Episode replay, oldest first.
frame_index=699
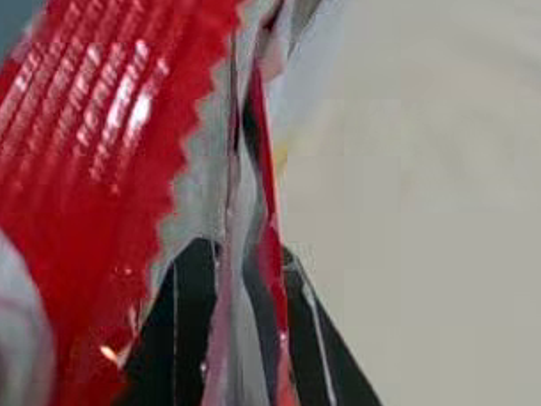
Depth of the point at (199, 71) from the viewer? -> 0.118 metres
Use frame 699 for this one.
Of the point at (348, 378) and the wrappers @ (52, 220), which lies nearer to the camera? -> the point at (348, 378)
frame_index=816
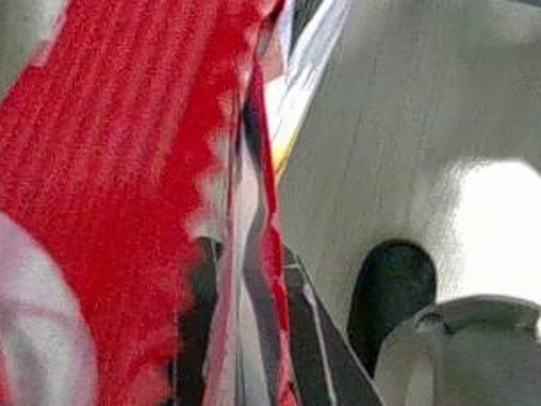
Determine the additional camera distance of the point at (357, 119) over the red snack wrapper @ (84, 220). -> 0.586 metres
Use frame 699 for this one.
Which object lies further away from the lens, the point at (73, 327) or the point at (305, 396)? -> the point at (73, 327)
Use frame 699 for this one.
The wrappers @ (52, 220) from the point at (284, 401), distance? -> 0.049 metres
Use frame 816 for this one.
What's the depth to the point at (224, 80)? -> 0.069 metres
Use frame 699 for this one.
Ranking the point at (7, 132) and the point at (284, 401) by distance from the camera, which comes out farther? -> the point at (7, 132)
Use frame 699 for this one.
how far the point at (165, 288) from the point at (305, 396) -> 0.021 metres
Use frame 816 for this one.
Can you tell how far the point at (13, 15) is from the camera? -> 0.655 metres
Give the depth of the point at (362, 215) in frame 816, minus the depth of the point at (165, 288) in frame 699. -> 0.579 metres
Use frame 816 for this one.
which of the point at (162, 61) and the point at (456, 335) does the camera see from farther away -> the point at (456, 335)
